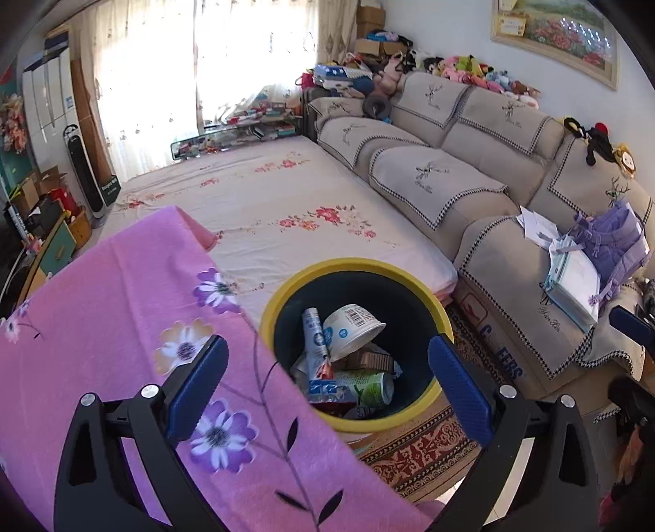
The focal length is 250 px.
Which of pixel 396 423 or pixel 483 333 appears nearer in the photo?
pixel 396 423

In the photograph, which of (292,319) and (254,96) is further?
(254,96)

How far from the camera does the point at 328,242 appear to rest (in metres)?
1.10

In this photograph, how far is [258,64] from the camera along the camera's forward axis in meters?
1.81

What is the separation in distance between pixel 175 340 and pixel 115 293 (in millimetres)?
125

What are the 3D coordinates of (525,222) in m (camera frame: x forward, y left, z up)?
(0.783, -0.823, 0.195)

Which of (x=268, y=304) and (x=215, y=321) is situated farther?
(x=268, y=304)

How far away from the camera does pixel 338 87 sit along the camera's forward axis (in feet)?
5.72

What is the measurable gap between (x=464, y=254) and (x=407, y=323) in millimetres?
721

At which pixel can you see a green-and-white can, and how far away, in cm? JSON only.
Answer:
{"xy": [369, 387], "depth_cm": 31.4}

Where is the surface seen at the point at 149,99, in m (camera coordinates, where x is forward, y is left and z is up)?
(1.539, 1.675, 1.629)

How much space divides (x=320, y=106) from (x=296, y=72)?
2.623ft

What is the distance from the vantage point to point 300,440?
0.16 m

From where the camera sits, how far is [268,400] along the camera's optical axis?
0.598 ft

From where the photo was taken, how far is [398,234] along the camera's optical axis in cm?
115.7

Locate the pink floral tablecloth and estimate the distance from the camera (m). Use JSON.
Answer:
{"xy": [123, 327], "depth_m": 0.208}

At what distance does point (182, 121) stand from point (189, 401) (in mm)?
2731

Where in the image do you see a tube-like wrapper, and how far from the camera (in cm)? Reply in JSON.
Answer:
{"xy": [313, 327], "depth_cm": 35.0}

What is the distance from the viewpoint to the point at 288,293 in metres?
0.32

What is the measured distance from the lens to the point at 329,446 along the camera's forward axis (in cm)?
15.9
